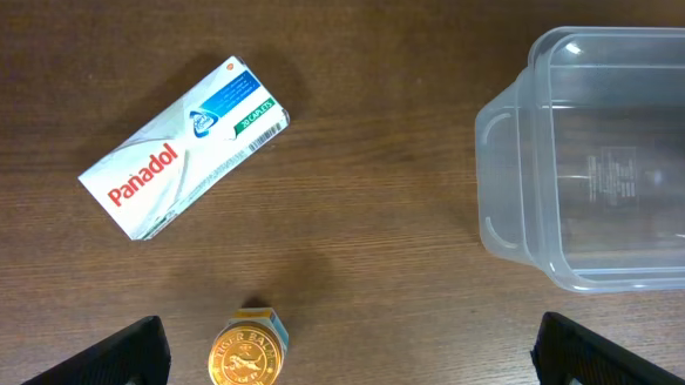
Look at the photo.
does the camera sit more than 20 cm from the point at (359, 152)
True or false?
true
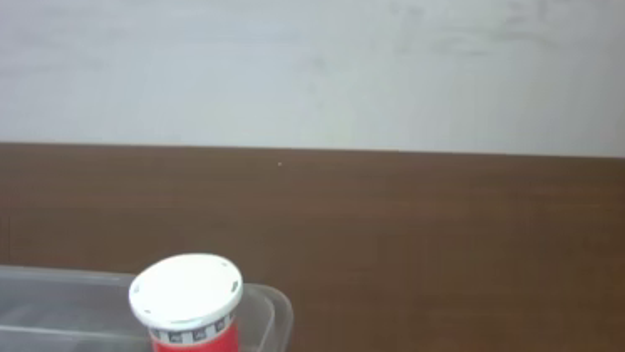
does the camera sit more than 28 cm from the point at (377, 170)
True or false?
true
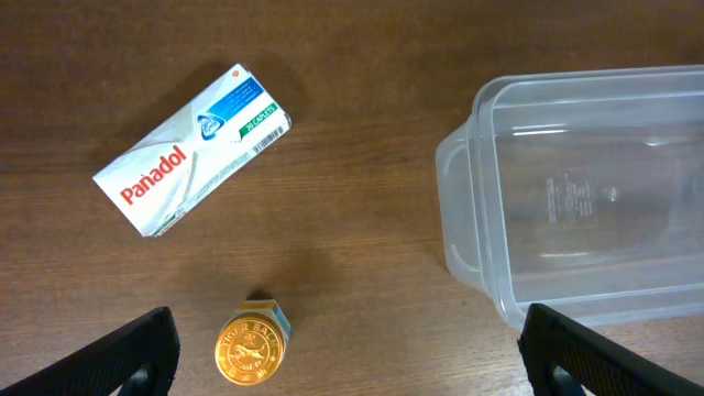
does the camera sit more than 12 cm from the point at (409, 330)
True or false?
true
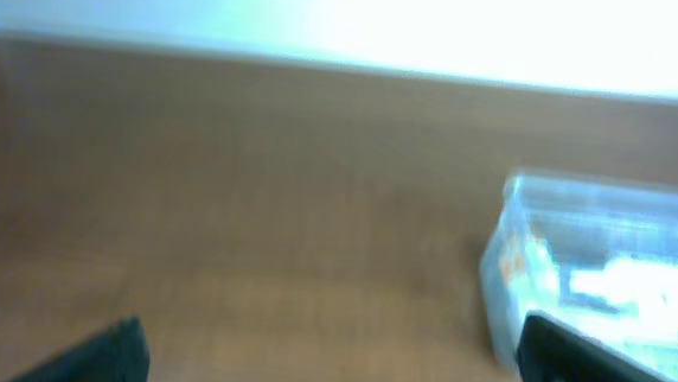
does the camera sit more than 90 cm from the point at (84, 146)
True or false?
false
